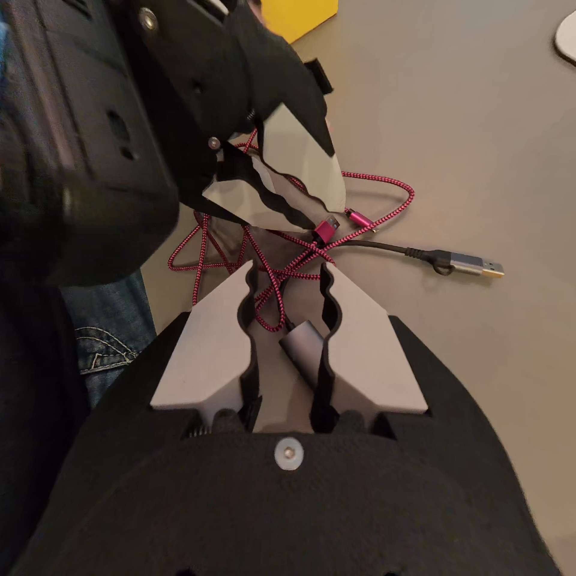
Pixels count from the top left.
**The spot at <490, 97> is how far from the camera?**
19.7 cm

**Camera distance of the spot at <268, 320>?**
20.1 cm

**The spot at <490, 97> to the spot at <519, 413>, how far?**
23.8 cm

